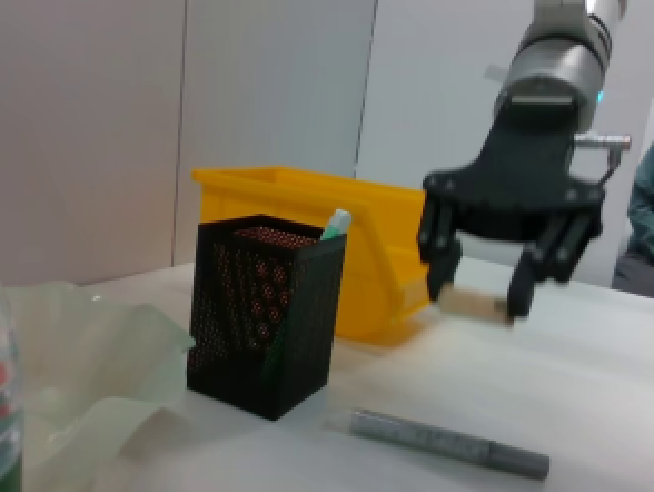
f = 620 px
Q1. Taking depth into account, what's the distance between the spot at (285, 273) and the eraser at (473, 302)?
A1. Measured point to point, the spot at (285, 273) and the eraser at (473, 302) are 10.9 cm apart.

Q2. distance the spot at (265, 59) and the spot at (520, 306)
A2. Going straight from the spot at (265, 59) to the spot at (520, 306) covers 51.9 cm.

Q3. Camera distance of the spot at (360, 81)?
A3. Seen from the camera, the spot at (360, 81) lies at a depth of 96.7 cm.

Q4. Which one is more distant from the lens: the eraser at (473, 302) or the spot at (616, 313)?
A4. Of the pair the eraser at (473, 302) and the spot at (616, 313), the one farther out is the spot at (616, 313).

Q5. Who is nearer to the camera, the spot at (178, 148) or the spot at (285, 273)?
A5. Between the spot at (178, 148) and the spot at (285, 273), the one closer to the camera is the spot at (285, 273).

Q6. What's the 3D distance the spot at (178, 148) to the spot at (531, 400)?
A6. A string stretched from the spot at (178, 148) to the spot at (531, 400) would measure 42.7 cm.

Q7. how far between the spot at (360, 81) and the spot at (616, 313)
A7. The segment joining the spot at (360, 81) and the spot at (616, 313) has a length of 50.2 cm.

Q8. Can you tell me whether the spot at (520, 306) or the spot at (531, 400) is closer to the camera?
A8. Of the spot at (520, 306) and the spot at (531, 400), the camera is closer to the spot at (520, 306).

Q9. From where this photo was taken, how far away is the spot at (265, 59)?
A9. Along the camera's viewing axis, the spot at (265, 59) is 75.6 cm out.

